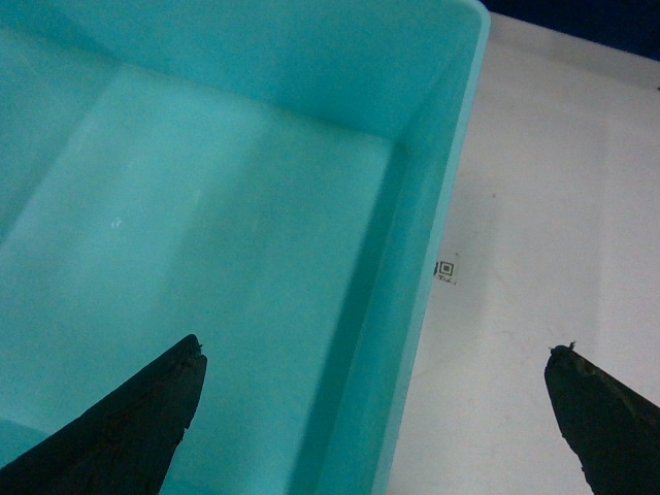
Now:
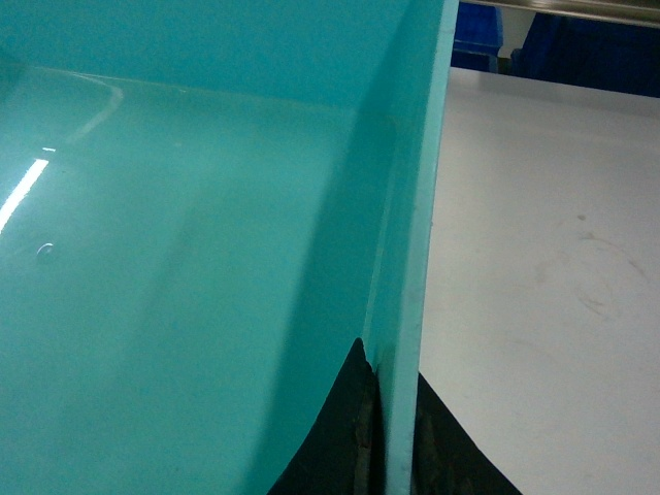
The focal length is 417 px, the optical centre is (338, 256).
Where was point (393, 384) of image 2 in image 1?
on the gripper
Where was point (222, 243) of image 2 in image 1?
out of view
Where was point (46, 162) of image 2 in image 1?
out of view
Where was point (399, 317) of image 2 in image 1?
moved
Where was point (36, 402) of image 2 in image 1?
out of view
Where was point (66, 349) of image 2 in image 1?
out of view
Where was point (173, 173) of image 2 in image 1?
out of view
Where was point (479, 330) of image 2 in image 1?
[80, 206]
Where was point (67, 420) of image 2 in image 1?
out of view
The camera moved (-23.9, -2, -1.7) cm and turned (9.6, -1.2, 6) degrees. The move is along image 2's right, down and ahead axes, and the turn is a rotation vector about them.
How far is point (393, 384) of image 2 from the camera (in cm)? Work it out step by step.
Match in image 1: it moves with the camera, so can't triangulate
Depth by eye ≈ 7.4 cm
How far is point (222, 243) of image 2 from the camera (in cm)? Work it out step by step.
Match in image 1: out of view, so can't triangulate
Depth by eye ≈ 19.0 cm
